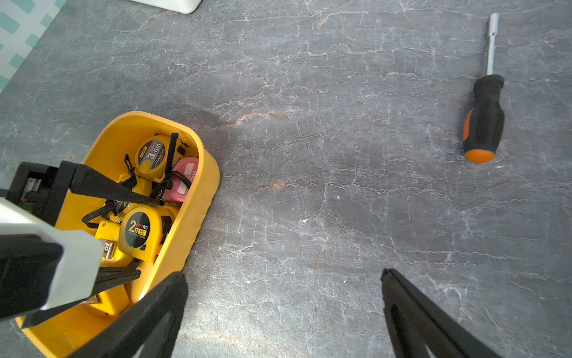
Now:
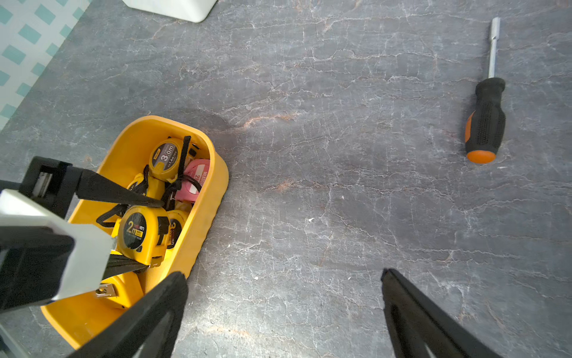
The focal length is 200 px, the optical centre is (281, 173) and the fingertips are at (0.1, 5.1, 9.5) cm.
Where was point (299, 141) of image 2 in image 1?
[294, 139]
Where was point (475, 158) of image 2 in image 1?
[473, 158]
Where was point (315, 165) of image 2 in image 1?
[309, 164]
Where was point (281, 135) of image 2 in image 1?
[274, 133]
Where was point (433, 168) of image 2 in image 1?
[431, 167]
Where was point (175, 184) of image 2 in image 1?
[166, 183]
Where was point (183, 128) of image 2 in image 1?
[171, 125]
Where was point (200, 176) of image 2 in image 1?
[189, 175]
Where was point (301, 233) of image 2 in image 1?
[295, 235]
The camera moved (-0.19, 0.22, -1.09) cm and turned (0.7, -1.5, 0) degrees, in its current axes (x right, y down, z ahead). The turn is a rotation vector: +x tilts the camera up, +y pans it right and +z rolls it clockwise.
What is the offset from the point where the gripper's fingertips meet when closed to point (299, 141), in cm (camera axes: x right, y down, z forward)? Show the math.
Same point in image 1: (294, 139)
Lens distortion: small
Without the rotation = (294, 139) rotated by (-0.7, 1.5, 0) degrees = (299, 141)
Parallax in x = 299 - 299 = 0 px, too small to triangulate
Depth ≈ 28.8 cm
Right of the camera ≈ 2.6 cm
Down from the camera ≈ -4.2 cm
Offset = (right, down, depth) - fingertips = (2.6, -4.2, 28.8) - (0.1, 5.1, 9.5) = (2.5, -9.3, 19.3) cm
Between the fingers? no
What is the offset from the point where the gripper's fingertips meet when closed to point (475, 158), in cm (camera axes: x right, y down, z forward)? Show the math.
Same point in image 1: (473, 158)
Lens distortion: small
Without the rotation = (473, 158) rotated by (-0.7, 1.5, 0) degrees = (483, 160)
Parallax in x = 483 - 475 = 8 px, too small to triangulate
Depth ≈ 21.8 cm
Right of the camera ≈ 21.2 cm
Down from the camera ≈ -1.4 cm
Offset = (right, down, depth) - fingertips = (21.2, -1.4, 21.8) - (0.1, 5.1, 9.5) = (21.1, -6.5, 12.3) cm
Between the fingers? no
